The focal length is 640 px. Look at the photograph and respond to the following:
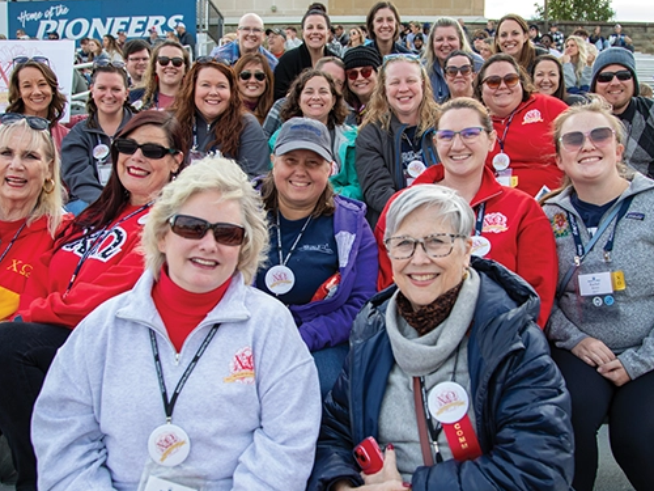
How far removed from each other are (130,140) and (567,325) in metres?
1.84

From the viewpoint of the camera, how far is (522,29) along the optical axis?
5.02m

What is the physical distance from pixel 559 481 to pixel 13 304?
6.82 feet

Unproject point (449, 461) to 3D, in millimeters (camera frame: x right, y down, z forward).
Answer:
(319, 563, 1658)

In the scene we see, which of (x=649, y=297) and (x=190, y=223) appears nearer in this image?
(x=190, y=223)

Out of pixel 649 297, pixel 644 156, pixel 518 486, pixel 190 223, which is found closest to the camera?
pixel 518 486

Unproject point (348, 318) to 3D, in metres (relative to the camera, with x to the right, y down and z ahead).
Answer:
(0.09, 0.29, 2.53)

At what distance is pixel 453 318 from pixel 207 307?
0.70 meters

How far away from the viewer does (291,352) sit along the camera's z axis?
71.5 inches

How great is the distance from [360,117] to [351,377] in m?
3.10

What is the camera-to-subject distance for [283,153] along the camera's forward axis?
266cm

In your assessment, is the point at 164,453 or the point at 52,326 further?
the point at 52,326

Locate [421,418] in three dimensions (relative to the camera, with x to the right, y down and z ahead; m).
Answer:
(0.26, 0.47, 1.74)

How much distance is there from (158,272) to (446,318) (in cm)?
86

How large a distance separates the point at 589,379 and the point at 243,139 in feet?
7.97

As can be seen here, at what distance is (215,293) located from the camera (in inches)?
73.8

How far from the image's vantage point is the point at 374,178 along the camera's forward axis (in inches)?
143

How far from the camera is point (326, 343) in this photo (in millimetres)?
2498

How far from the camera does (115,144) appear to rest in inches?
103

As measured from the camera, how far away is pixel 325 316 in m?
2.55

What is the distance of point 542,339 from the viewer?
172cm

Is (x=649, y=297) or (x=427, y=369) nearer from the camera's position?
(x=427, y=369)

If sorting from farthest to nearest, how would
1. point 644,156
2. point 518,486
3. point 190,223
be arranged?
point 644,156 > point 190,223 > point 518,486
